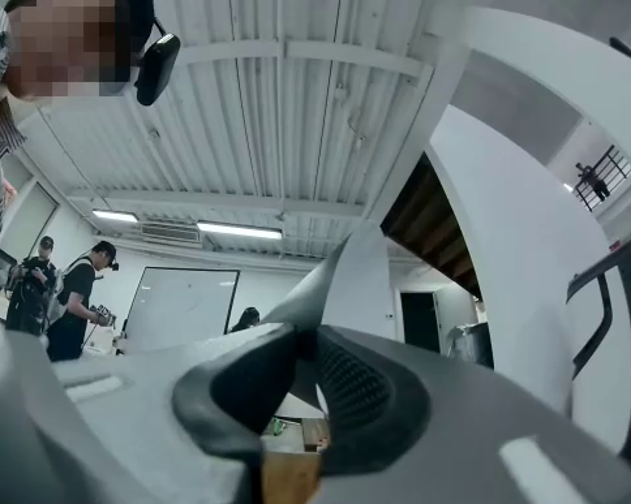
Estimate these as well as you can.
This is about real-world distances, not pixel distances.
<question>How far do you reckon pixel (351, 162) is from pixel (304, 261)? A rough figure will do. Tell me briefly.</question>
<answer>Around 2.3 metres, point to point.</answer>
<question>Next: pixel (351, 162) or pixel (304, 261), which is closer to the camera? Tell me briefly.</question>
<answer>pixel (351, 162)</answer>
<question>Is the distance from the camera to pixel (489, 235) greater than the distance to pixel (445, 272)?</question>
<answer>nope</answer>
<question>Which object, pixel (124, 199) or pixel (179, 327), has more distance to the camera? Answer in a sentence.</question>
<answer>I'd go with pixel (124, 199).</answer>
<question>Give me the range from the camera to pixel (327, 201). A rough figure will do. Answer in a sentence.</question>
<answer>It's about 2.5 metres away.</answer>
